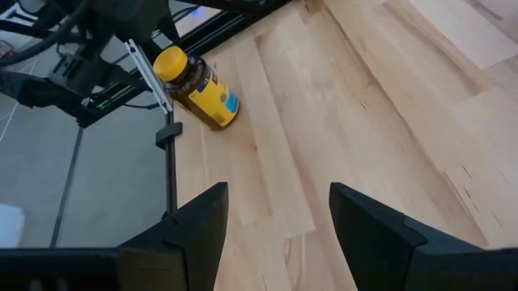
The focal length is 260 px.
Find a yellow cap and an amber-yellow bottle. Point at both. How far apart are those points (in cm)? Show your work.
Yellow cap: at (170, 64), depth ≈ 33.7 cm
Amber-yellow bottle: at (195, 88), depth ≈ 35.4 cm
Difference across the image ≈ 3.9 cm
Depth difference = 35.4 - 33.7 = 1.7 cm
Total distance = √(difference across the image² + depth difference²) = √(3.9² + 1.7²) = 4.3 cm
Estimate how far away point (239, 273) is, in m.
0.315
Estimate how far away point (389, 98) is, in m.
0.324
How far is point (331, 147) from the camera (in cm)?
33.2
